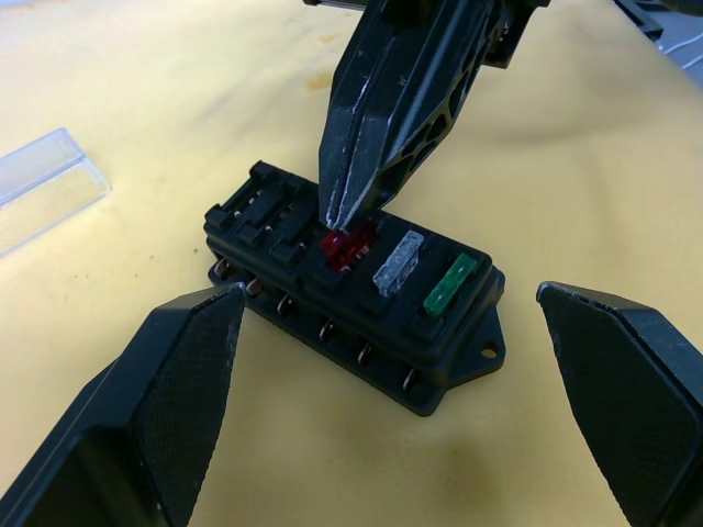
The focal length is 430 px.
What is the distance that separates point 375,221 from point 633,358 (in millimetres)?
78

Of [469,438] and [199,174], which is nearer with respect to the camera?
[469,438]

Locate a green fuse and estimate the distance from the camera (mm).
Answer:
[449, 286], 116 mm

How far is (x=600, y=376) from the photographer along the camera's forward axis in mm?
78

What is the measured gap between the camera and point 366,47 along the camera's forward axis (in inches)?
4.25

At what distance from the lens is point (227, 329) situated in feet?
0.298

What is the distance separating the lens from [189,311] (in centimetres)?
7.5

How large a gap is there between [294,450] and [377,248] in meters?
0.063

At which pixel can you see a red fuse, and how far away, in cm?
[341, 246], 12.5 cm

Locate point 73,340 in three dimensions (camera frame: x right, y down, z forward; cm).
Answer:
(-10.2, 3.0, 15.9)

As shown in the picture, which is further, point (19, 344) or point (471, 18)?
point (19, 344)

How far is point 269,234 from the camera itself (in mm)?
139

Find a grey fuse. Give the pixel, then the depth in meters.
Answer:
[399, 261], 0.119 meters

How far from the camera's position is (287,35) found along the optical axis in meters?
0.278

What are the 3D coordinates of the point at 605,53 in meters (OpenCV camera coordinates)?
(0.135, -0.109, 0.226)

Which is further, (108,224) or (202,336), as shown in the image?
(108,224)

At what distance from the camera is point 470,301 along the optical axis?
0.386 feet

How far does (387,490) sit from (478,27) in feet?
0.392

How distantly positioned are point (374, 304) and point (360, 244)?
0.066 feet

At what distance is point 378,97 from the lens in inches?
4.02
